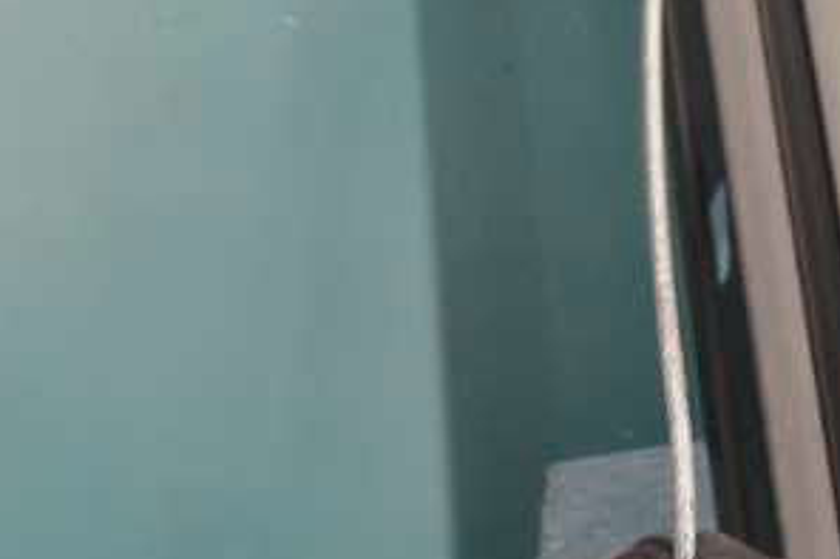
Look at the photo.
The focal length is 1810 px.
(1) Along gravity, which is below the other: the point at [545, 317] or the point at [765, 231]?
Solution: point at [545, 317]
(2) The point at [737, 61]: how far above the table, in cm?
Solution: 3.4
